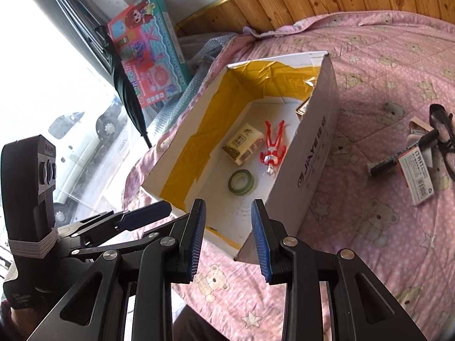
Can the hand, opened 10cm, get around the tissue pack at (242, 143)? Yes.
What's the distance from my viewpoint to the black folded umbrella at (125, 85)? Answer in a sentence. The picture puts the black folded umbrella at (125, 85) at a depth of 64.7cm.
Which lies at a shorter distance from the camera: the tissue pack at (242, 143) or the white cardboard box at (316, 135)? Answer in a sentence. Between the white cardboard box at (316, 135) and the tissue pack at (242, 143), the nearer to the camera turns out to be the white cardboard box.
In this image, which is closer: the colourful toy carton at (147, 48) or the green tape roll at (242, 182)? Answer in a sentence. Out of the colourful toy carton at (147, 48) and the green tape roll at (242, 182), closest to the camera is the green tape roll.
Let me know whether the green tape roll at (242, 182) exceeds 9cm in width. No.
